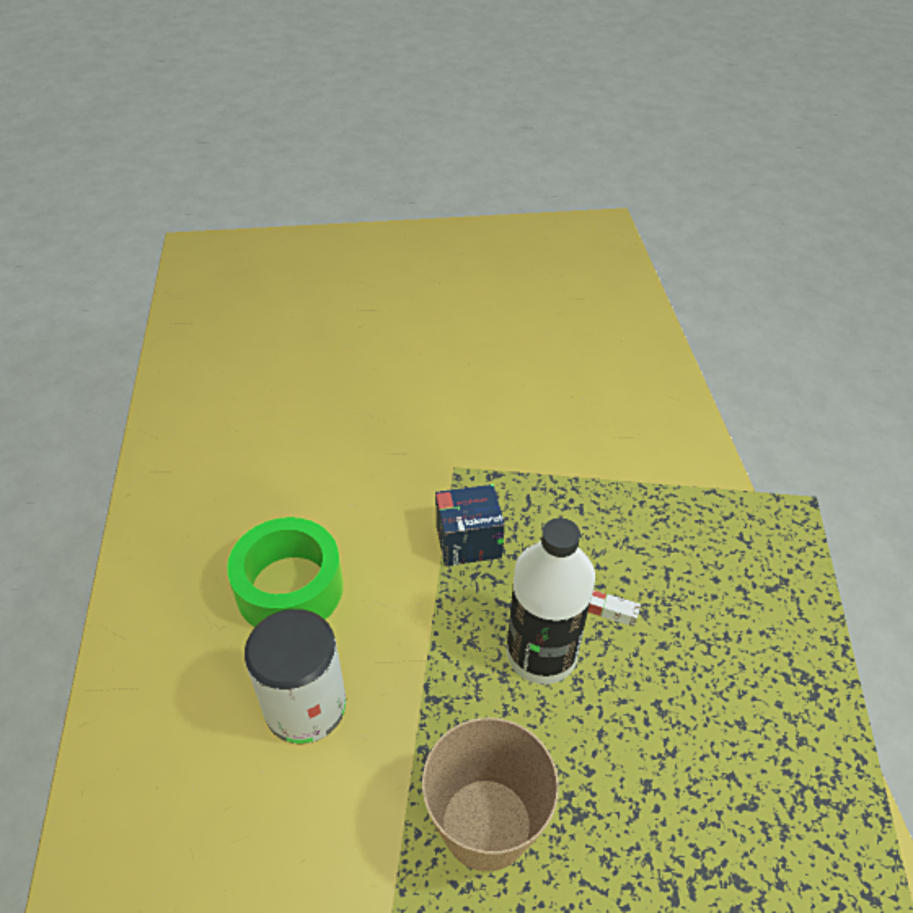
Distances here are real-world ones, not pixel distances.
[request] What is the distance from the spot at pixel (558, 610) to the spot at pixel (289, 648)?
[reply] 22.1 centimeters
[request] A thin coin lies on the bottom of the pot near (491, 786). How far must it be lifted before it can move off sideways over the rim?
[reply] 8.8 centimeters
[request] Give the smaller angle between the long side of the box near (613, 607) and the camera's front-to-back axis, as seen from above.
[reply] 70 deg
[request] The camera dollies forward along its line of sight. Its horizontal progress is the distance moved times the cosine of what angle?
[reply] 48 deg
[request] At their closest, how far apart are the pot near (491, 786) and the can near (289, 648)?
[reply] 10.4 centimeters
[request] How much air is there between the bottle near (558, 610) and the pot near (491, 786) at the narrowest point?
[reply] 8.6 centimeters
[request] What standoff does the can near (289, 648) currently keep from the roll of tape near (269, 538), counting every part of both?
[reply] 4.1 centimeters
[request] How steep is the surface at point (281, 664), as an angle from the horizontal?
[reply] 0 deg
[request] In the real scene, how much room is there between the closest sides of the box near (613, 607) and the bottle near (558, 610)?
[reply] 2.6 centimeters
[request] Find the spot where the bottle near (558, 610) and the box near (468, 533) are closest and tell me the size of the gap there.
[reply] 7.9 centimeters
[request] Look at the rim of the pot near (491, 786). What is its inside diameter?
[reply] 9.9 centimeters
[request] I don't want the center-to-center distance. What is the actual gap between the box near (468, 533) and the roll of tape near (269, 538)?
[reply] 10.4 centimeters
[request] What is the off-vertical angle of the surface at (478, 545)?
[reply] 0 deg
